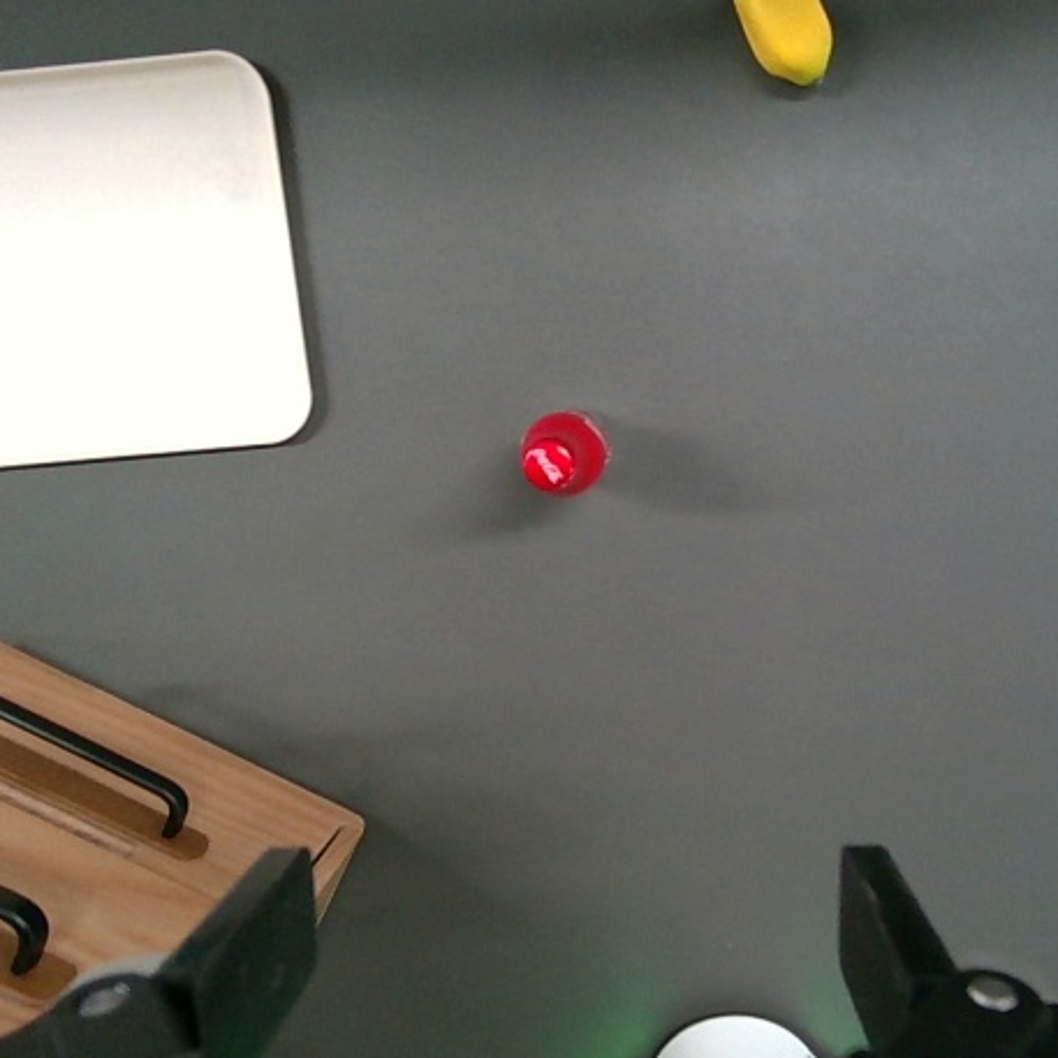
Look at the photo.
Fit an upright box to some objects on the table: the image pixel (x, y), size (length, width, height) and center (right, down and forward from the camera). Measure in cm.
- red bottle: [563, 454]; [4.8, 4.8, 14.3]; [2.7, -5.2, 59.4] cm

